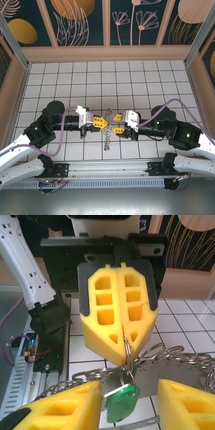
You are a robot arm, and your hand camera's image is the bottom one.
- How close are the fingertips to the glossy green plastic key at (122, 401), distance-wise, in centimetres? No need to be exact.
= 2
